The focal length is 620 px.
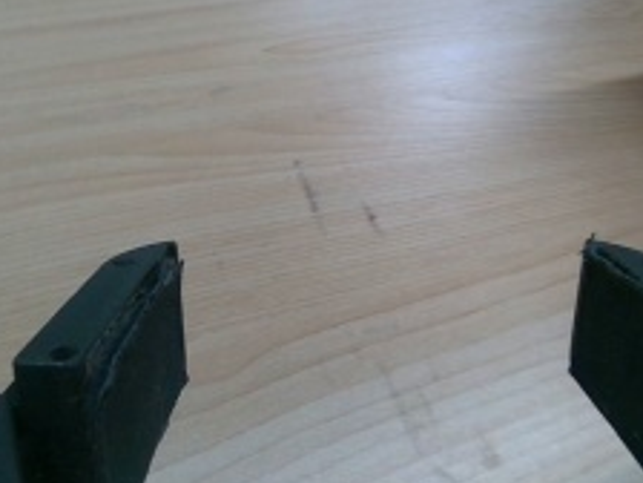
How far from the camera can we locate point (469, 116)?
293 mm

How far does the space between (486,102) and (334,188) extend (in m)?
0.10

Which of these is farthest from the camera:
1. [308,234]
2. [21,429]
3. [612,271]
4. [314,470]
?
[308,234]

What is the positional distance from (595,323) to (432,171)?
0.17 metres

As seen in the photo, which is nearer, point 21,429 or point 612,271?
point 21,429

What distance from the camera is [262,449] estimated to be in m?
0.18

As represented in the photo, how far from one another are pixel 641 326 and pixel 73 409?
7.4 centimetres

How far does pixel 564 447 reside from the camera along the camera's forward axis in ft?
0.63

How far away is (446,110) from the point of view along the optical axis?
293 mm

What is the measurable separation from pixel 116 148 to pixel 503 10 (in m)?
0.23

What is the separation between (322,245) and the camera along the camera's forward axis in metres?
0.23

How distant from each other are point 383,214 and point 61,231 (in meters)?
0.12

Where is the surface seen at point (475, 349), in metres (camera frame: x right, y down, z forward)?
(0.052, 0.037, 0.212)

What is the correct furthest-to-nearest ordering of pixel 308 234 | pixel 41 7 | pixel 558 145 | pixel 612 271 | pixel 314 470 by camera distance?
pixel 41 7 → pixel 558 145 → pixel 308 234 → pixel 314 470 → pixel 612 271

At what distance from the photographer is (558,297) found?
23.0 centimetres

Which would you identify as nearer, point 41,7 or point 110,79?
point 110,79

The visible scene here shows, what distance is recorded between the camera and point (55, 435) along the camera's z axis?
0.221ft

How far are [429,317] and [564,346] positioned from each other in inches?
1.87

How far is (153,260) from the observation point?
91 millimetres

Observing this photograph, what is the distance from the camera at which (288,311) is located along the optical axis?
0.707ft

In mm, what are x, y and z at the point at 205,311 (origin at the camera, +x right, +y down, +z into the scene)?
(-40, 24, 212)

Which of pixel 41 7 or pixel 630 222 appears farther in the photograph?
pixel 41 7

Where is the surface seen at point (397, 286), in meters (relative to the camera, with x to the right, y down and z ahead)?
(0.027, 0.016, 0.226)
